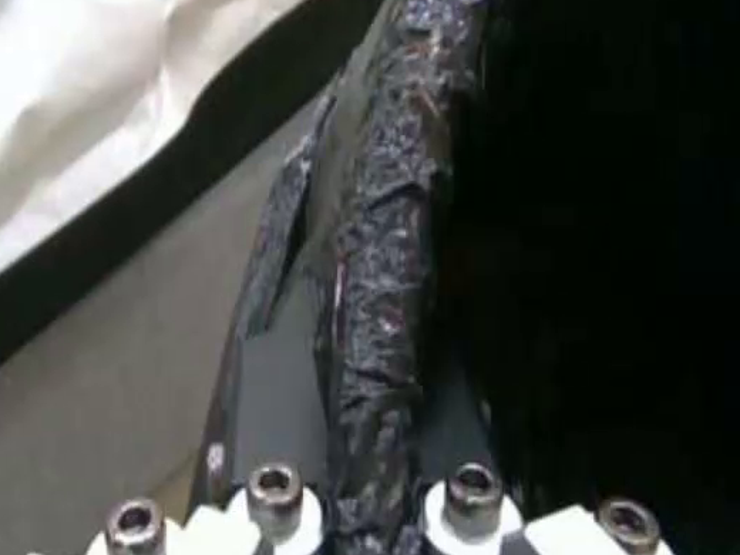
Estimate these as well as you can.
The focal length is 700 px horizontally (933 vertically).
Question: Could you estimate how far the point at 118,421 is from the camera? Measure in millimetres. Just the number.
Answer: 521

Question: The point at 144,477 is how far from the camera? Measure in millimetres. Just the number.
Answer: 561

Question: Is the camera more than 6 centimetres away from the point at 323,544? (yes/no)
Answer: yes

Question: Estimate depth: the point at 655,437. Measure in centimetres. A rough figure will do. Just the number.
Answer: 23

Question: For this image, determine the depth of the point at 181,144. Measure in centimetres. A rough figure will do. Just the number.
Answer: 49

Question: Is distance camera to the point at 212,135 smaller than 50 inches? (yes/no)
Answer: yes

